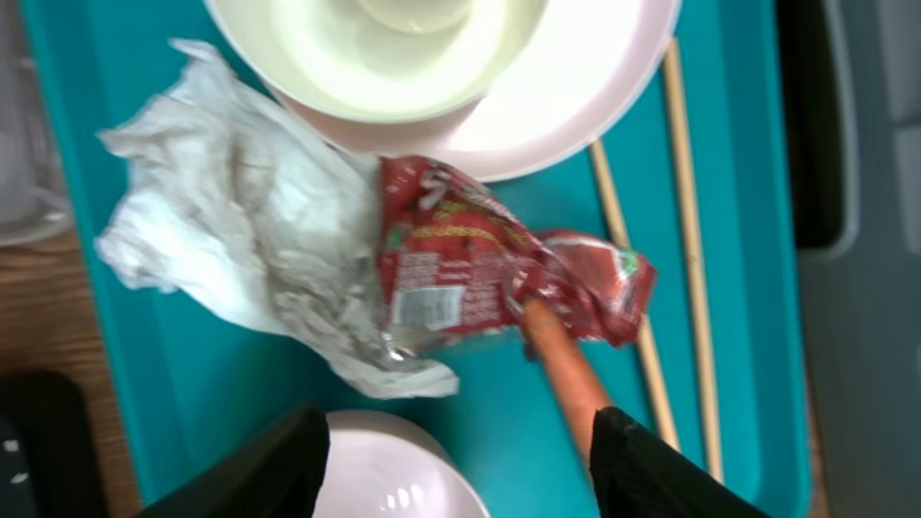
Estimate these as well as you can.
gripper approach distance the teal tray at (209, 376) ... 9.2 centimetres
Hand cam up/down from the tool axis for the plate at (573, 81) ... up
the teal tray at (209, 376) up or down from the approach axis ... down
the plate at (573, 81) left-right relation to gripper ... right
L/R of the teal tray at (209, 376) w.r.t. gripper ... left
